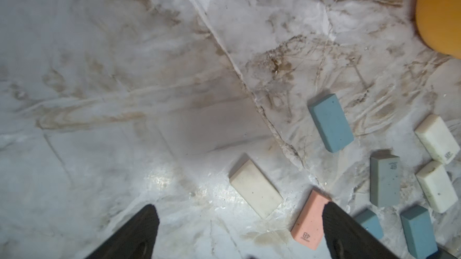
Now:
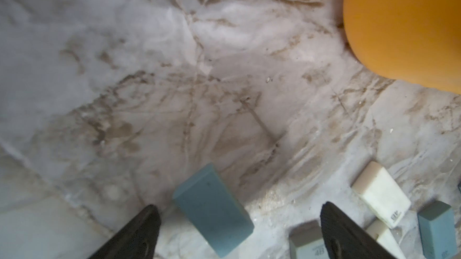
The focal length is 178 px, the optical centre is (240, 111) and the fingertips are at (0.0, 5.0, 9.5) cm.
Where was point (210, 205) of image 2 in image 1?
[332, 116]
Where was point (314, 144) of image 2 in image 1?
[391, 95]
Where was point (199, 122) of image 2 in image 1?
[325, 68]
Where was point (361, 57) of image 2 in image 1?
[427, 39]
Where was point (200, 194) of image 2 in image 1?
[327, 108]
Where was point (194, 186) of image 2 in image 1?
[325, 101]
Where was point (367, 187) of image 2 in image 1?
[428, 128]
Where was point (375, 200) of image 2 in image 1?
[434, 139]
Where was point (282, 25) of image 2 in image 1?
[376, 16]
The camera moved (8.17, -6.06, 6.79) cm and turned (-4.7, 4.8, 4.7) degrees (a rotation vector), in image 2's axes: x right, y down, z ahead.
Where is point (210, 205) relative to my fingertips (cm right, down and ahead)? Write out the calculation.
In image 1: (332, 116)
Lens distortion: small
Without the rotation = (332, 116) rotated by (4.7, -4.8, -4.7) degrees = (314, 95)
Parallax in y = 95 - 205 = -110 px
Pixels from centre = 95 - 111 = -16 px
Depth = (focal length · move down - pixels from centre · move ahead) / parallax = (178 · (-6.06) - (-16) · 6.79) / (-110) = (-1078.68 - (-108.64)) / (-110) = -970.04 / (-110) = 8.8 cm
Right of the camera ≈ -1.5 cm
Down from the camera ≈ 4.4 cm
Offset = (right, down, depth) - fingertips = (-1.5, 4.4, 8.8) - (0.0, 5.0, 9.5) = (-1.5, -0.6, -0.7) cm
Would closing now pinch that exact spot? yes
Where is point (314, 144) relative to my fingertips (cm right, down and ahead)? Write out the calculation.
In image 1: (391, 95)
Lens distortion: small
Without the rotation = (391, 95) rotated by (4.7, -4.8, -4.7) degrees = (366, 70)
Parallax in y = 70 - 144 = -74 px
Pixels from centre = 70 - 111 = -41 px
Depth = (focal length · move down - pixels from centre · move ahead) / parallax = (178 · (-6.06) - (-41) · 6.79) / (-74) = (-1078.68 - (-278.39)) / (-74) = -800.29 / (-74) = 10.8 cm
Right of the camera = (x - centre x) · depth / focal length = (314 - 240) · 10.8 / 178 = 4.5 cm
Down from the camera = (y - centre y) · depth / focal length = (144 - 111) · 10.8 / 178 = 2.0 cm
Offset = (right, down, depth) - fingertips = (4.5, 2.0, 10.8) - (0.0, 5.0, 9.5) = (4.5, -3.0, 1.3) cm
Would closing now pinch that exact spot? no
